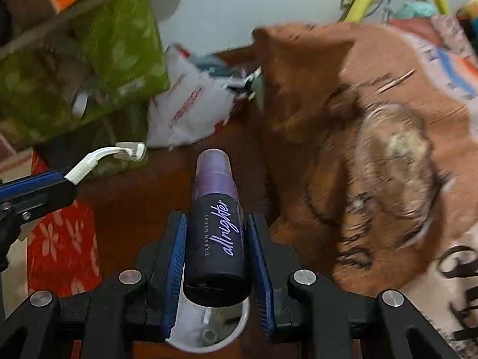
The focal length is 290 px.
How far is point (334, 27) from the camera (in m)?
0.406
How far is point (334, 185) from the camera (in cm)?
30.9
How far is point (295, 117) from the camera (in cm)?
42.6
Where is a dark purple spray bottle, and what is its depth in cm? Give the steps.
Pixel: (215, 229)
Edge pixels: (187, 227), (244, 230)
Size in pixels = sqrt((244 - 187)^2 + (230 - 227)^2) = 57 px
Physical size: about 2.2 cm
Distance = focal length * physical size / size in pixels = 290 * 2.2 / 57 = 11.2 cm
